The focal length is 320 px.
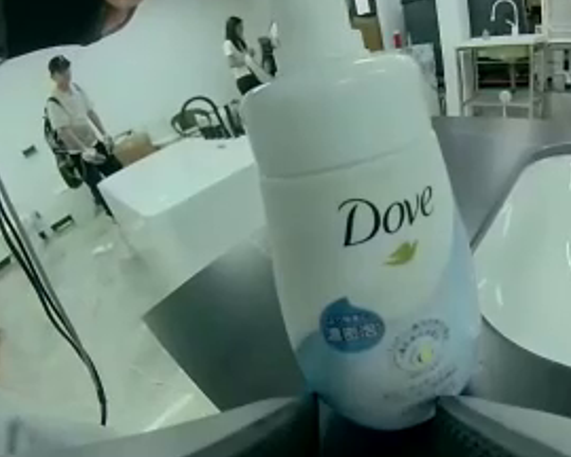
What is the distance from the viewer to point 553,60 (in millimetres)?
2274

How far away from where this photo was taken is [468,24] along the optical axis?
8.178 feet

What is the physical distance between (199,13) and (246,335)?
5.605 metres

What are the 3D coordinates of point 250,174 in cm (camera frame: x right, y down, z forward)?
(-15.3, -23.1, 140.8)

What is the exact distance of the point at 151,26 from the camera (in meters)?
4.289

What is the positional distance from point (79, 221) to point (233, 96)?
293.0 cm

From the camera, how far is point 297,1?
96 mm

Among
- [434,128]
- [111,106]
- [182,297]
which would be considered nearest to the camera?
[182,297]

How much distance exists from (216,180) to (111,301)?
141.5 centimetres

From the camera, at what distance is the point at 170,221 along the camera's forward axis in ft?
4.014

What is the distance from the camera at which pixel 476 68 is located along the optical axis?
264.9cm

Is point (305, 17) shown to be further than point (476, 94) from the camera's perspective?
No

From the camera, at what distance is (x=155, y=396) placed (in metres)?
1.339

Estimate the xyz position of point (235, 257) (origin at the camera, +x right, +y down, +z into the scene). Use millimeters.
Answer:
(-43, 25, 284)

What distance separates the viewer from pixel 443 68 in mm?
2892

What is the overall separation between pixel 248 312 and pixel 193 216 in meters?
1.111

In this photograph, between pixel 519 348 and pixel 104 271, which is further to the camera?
pixel 104 271

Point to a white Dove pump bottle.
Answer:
(364, 263)
